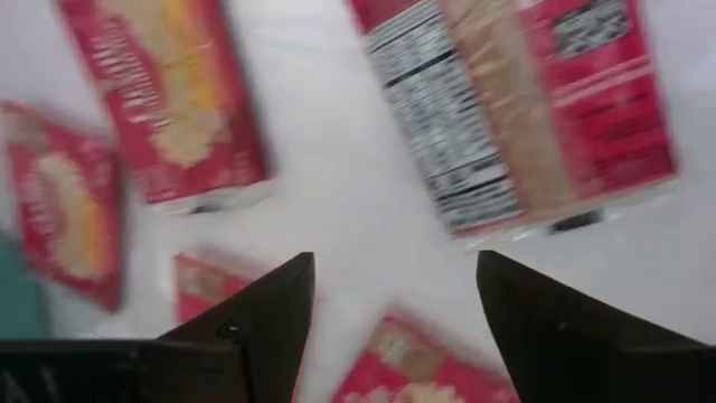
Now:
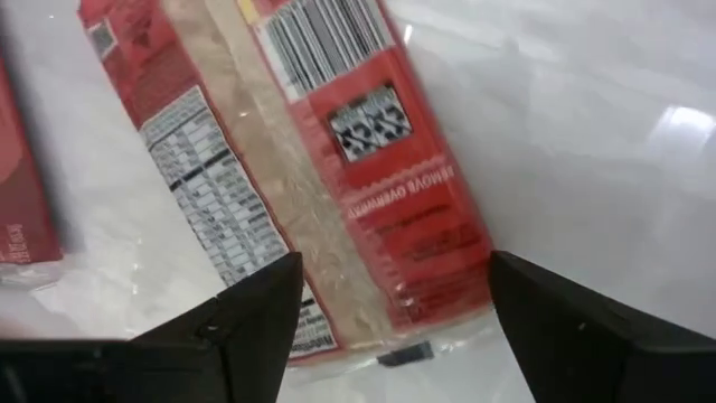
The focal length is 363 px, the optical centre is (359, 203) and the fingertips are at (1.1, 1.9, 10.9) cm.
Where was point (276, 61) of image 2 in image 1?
out of view
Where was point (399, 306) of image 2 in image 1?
[584, 179]
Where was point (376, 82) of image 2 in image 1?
out of view
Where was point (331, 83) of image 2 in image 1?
out of view
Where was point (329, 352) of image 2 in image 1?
[511, 219]
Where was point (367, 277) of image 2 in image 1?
[559, 155]
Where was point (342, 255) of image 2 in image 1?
[540, 138]
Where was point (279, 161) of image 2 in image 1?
[500, 59]
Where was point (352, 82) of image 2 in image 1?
out of view
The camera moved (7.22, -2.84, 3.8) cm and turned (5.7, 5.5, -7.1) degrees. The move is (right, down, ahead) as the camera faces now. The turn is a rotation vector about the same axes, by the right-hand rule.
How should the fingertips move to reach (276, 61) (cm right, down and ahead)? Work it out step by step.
Match in image 1: out of view, so can't triangulate
Depth by eye: about 11.6 cm
Right of the camera = (x - centre x) * depth / focal length = (276 - 359) * 11.6 / 363 = -2.7 cm
Down from the camera = (y - centre y) * depth / focal length = (61 - 203) * 11.6 / 363 = -4.5 cm
Offset = (right, down, depth) - fingertips = (-2.7, -4.5, 11.6) - (1.1, 1.9, 10.9) = (-3.8, -6.4, 0.7) cm
Between the fingers? no
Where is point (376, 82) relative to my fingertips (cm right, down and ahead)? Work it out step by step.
Match in image 1: out of view, so can't triangulate
Depth by eye: about 10.7 cm
Right of the camera = (x - centre x) * depth / focal length = (376 - 359) * 10.7 / 363 = 0.5 cm
Down from the camera = (y - centre y) * depth / focal length = (82 - 203) * 10.7 / 363 = -3.6 cm
Offset = (right, down, depth) - fingertips = (0.5, -3.6, 10.7) - (1.1, 1.9, 10.9) = (-0.6, -5.5, -0.2) cm
Between the fingers? no
